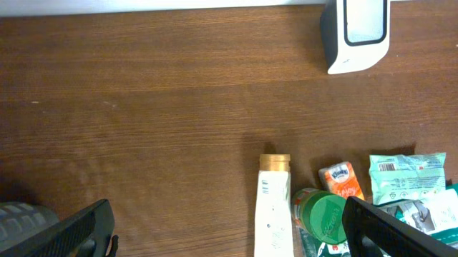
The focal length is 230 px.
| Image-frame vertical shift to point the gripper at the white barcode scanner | Up. |
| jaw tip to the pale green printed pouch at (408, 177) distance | 41 cm. |
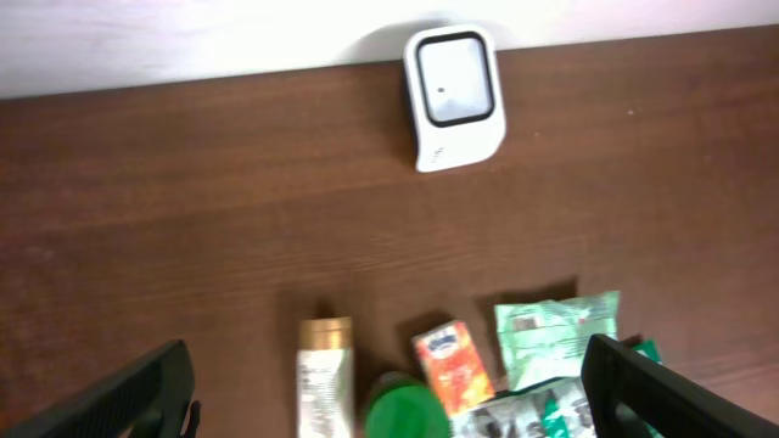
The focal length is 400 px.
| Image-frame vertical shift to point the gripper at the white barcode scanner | Up. |
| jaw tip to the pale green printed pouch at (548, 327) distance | 34 cm. |
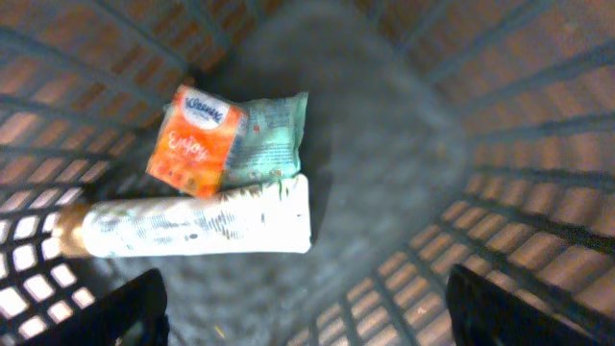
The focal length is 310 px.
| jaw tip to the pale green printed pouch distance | 18 cm. |
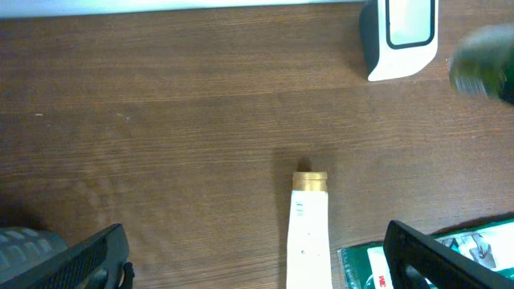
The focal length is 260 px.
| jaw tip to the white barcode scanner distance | 38 cm. |
